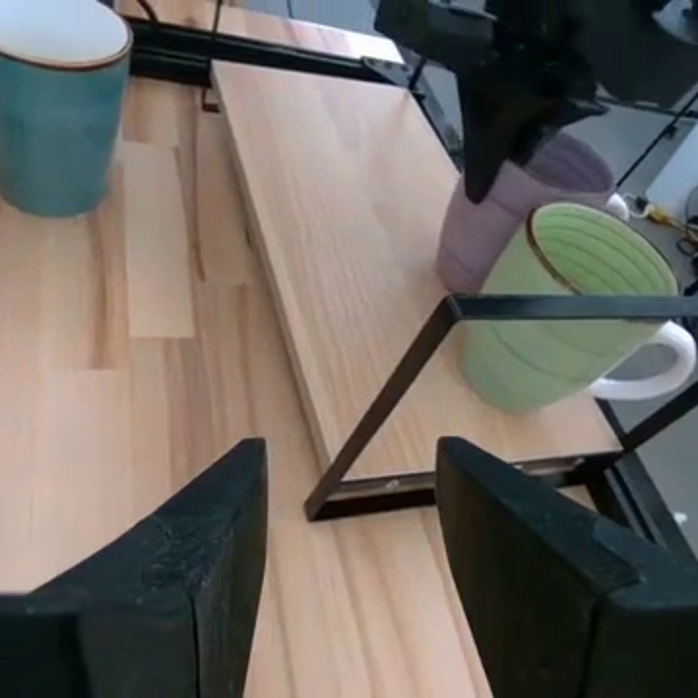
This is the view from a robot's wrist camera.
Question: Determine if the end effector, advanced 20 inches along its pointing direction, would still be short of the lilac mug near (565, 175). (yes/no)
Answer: No

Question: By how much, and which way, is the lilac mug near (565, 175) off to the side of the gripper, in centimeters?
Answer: Right: 15.3 centimeters

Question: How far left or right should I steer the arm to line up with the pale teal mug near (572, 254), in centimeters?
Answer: Right: 14.2 centimeters

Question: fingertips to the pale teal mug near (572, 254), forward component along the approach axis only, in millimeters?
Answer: 254 millimeters

